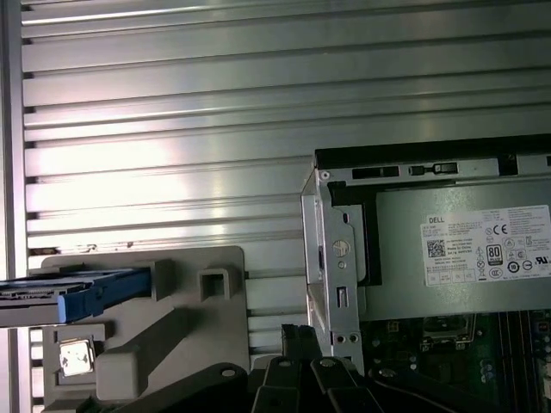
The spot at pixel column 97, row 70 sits 378 millimetres from the camera.
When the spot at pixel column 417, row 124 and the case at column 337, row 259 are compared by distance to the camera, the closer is the case at column 337, row 259.
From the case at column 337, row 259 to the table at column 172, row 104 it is 278 millimetres.
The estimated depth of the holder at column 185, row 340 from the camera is 354 millimetres.
